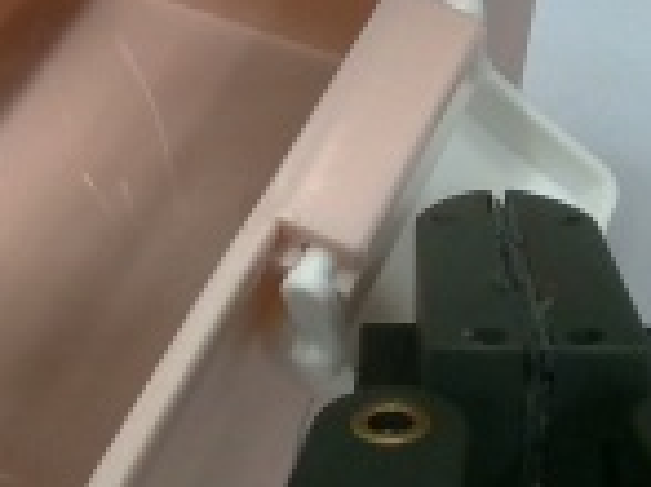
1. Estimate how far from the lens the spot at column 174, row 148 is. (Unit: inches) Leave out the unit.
10.1
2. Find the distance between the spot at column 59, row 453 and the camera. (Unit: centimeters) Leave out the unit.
21.6
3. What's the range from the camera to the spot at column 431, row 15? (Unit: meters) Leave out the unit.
0.102
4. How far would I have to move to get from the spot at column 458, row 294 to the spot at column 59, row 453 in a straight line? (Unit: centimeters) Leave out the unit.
15.3
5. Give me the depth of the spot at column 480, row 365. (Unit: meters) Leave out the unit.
0.081
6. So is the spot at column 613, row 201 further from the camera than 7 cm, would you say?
Yes
